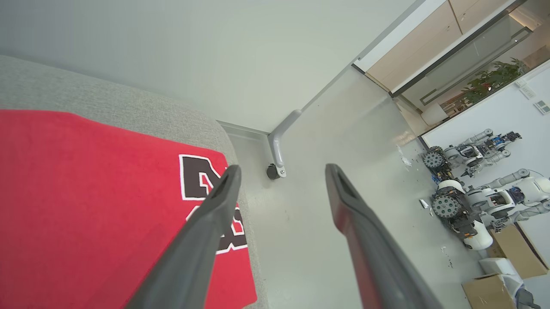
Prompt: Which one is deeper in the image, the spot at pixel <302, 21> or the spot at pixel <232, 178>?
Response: The spot at pixel <302, 21>.

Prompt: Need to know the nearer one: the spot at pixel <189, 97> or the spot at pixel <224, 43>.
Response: The spot at pixel <224, 43>.

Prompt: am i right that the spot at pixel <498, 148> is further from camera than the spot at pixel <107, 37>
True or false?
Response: True.

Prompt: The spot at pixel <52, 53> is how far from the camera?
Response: 42.0 centimeters.

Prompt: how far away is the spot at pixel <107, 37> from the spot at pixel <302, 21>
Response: 43.9 centimeters.

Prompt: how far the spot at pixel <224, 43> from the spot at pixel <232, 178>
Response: 51.5 centimeters.

